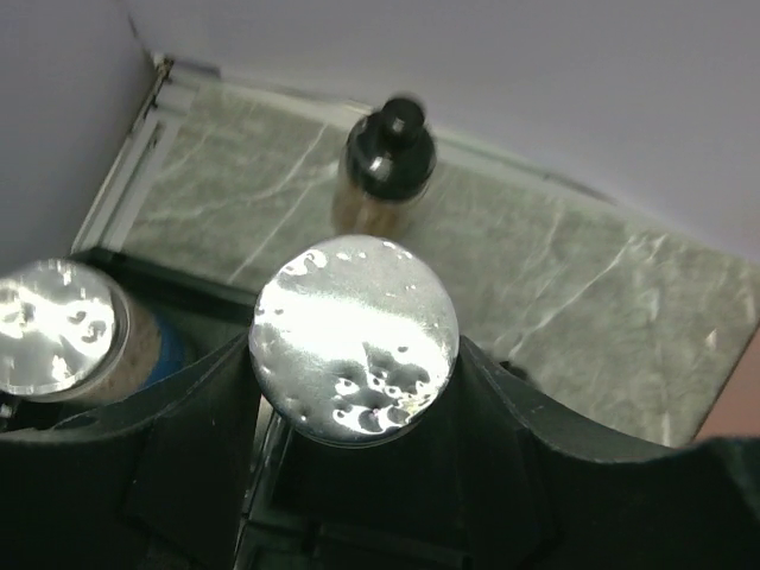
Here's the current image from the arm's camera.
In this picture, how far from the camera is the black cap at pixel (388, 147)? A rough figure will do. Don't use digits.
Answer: Eleven inches
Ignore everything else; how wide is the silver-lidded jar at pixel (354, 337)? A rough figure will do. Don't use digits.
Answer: Two inches
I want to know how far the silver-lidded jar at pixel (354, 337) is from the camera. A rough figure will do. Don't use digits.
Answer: Five inches
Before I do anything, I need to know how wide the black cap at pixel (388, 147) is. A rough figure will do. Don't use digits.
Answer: Two inches
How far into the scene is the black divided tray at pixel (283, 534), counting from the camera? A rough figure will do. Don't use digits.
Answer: Ten inches
